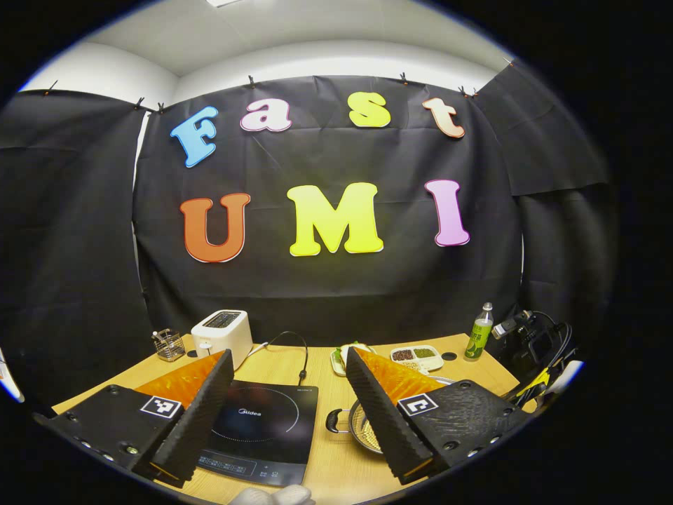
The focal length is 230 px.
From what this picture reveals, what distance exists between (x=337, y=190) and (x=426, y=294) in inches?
22.41

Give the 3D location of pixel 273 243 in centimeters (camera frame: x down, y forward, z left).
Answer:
(-3.7, 80.1, 23.0)

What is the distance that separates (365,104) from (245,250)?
35.81 inches

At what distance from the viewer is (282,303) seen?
795 mm

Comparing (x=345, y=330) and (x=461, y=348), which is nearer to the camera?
(x=461, y=348)

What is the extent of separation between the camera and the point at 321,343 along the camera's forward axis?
2.632 ft

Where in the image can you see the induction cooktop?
(267,428)

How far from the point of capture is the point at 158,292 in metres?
0.74

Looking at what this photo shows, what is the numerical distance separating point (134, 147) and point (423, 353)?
1.51m

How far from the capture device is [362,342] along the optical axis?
2.667ft

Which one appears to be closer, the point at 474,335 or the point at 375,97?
the point at 474,335

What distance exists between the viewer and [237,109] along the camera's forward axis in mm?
764

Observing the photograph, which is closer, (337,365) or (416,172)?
(337,365)

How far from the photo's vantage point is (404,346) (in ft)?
2.29

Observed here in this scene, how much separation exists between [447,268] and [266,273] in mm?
714

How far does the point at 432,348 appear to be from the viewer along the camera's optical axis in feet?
2.06

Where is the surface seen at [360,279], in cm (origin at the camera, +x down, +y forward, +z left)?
(11.1, 81.4, -9.1)

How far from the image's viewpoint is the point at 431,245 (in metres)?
0.82
